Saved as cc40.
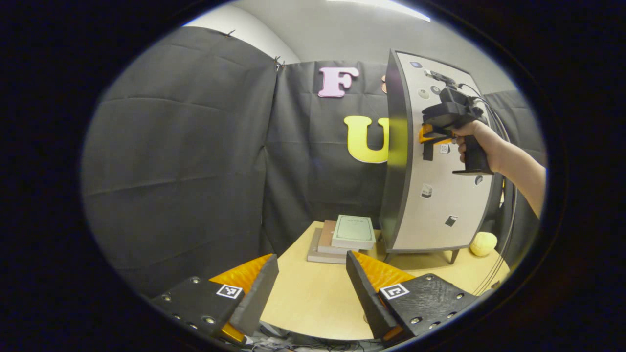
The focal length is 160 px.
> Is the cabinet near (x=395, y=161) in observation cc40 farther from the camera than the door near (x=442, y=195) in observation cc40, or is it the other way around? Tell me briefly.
The cabinet is farther.
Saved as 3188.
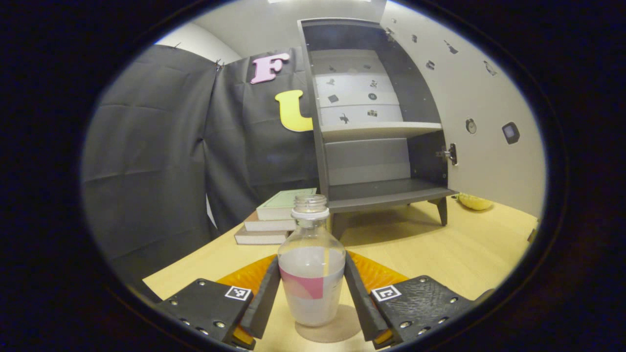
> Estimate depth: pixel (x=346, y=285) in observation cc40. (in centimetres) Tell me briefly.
The camera is 43.0 centimeters from pixel (x=346, y=285) in observation cc40.
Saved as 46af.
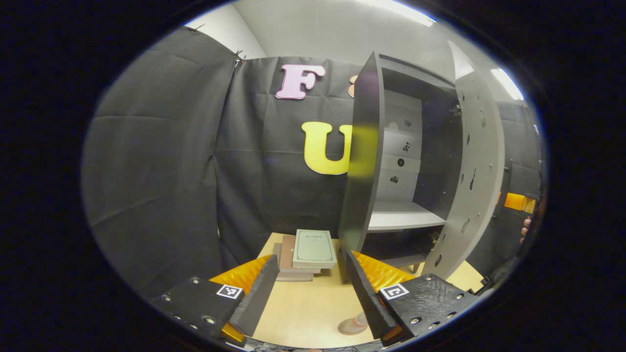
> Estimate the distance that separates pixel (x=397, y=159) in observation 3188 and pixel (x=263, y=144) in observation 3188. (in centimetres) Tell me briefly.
I'd say 70.8 centimeters.
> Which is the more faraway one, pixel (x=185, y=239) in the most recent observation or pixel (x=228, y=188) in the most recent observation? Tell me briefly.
Pixel (x=228, y=188) in the most recent observation is more distant.
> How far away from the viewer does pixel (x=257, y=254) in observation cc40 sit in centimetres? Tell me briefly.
Pixel (x=257, y=254) in observation cc40 sits about 97.4 centimeters away.
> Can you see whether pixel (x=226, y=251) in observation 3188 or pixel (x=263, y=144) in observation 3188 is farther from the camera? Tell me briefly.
I'd go with pixel (x=263, y=144) in observation 3188.
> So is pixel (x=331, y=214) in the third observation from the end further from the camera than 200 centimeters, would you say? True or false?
false
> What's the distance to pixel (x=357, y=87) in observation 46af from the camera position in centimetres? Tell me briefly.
Around 60.2 centimeters.
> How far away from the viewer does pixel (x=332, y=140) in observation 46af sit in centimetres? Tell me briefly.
It's 88.4 centimeters away.
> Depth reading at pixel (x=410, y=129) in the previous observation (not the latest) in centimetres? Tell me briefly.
Maybe 36.6 centimeters.
